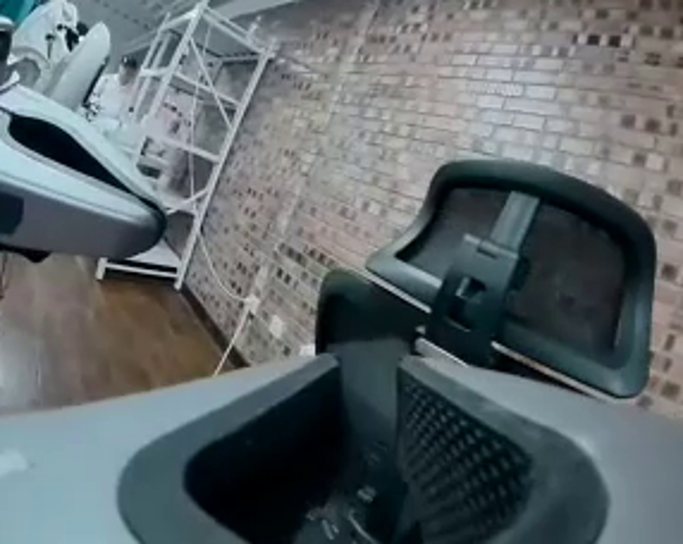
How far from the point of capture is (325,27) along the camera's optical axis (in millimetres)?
1922

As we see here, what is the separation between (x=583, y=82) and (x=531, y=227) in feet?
3.434

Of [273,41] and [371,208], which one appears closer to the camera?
[371,208]

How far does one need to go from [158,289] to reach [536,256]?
263.6cm

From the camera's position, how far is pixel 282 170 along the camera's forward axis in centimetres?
199.8

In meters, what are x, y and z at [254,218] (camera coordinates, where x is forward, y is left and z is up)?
(2.129, 0.524, 0.307)

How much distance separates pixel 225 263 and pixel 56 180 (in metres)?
2.253

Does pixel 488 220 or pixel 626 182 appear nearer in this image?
pixel 488 220

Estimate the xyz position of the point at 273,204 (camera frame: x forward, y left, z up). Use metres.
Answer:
(2.013, 0.390, 0.375)

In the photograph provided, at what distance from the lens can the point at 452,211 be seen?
17.04 inches

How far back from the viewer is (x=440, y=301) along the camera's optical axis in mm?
347

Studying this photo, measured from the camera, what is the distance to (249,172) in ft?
7.353

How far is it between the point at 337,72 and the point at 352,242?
98.2 cm

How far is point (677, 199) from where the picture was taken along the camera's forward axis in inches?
30.25

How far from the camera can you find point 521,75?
1095mm

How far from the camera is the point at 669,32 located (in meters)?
0.725

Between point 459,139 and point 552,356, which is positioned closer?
point 552,356

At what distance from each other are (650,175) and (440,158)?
74.8 centimetres

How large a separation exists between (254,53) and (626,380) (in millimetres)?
2972

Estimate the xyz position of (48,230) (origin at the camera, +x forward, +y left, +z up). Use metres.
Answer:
(0.122, 0.114, 0.010)

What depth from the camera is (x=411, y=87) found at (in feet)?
4.706

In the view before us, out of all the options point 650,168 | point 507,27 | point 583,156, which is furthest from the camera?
point 507,27

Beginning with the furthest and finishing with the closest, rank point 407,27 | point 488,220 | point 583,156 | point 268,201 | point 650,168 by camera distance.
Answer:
point 268,201 → point 407,27 → point 583,156 → point 650,168 → point 488,220
